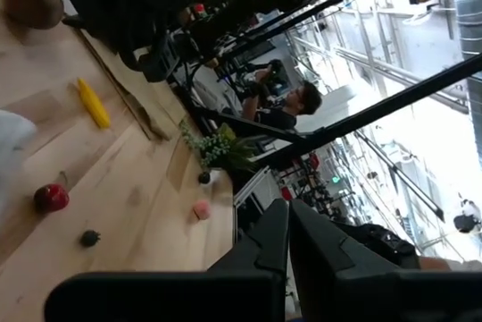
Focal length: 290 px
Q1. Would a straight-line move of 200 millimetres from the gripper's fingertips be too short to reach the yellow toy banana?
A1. yes

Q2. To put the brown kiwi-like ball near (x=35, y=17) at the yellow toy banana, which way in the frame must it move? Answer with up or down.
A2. down

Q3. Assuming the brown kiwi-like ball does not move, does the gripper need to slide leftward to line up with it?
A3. yes

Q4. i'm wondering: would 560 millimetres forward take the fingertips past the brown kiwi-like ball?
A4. yes

